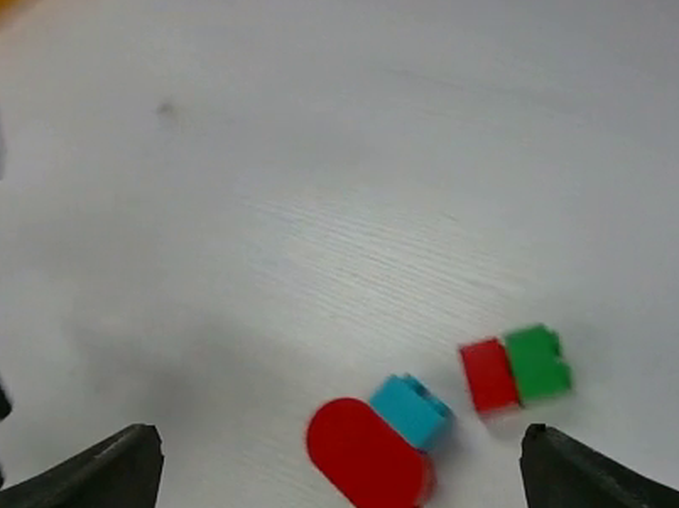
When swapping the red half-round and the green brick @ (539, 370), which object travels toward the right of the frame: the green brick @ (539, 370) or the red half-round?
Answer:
the red half-round
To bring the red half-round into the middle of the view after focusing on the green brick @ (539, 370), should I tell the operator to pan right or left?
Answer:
left
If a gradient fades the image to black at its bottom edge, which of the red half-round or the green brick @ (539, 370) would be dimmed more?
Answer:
the red half-round
